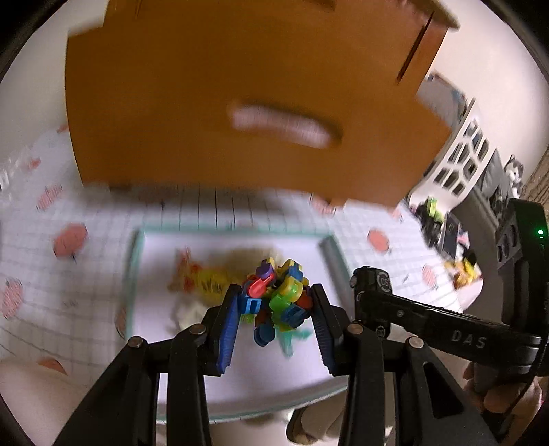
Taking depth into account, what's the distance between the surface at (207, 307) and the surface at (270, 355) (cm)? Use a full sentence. Taking depth into account, the surface at (207, 307) and the surface at (270, 355) are 9.4 cm apart.
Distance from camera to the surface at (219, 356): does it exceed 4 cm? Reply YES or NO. YES.
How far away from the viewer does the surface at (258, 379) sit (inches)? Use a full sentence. The camera is separated from the surface at (258, 379) by 7.7 in.
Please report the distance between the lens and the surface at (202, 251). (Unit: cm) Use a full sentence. The camera is separated from the surface at (202, 251) by 27.3 cm.
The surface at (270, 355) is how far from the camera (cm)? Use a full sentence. From the lens, the surface at (270, 355) is about 21.8 cm away.
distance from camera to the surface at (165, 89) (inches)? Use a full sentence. In camera coordinates, the surface at (165, 89) has a depth of 4.0 in.
